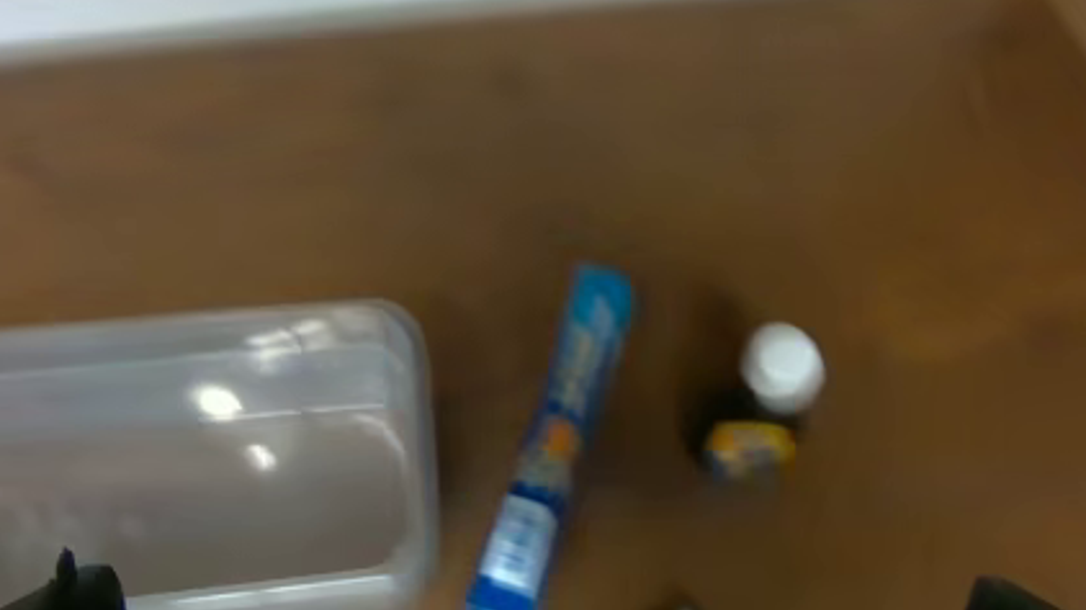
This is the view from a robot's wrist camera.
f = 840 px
Input: the depth at the white cap? Tell me briefly.
Output: Maybe 37.8 centimetres.
Input: How much jaw opening does the white cap require? Tell me briefly.
Output: The white cap: about 3.9 centimetres.
Input: depth from camera for the blue carton
Tell me briefly.
Output: Somewhere near 33.2 centimetres.
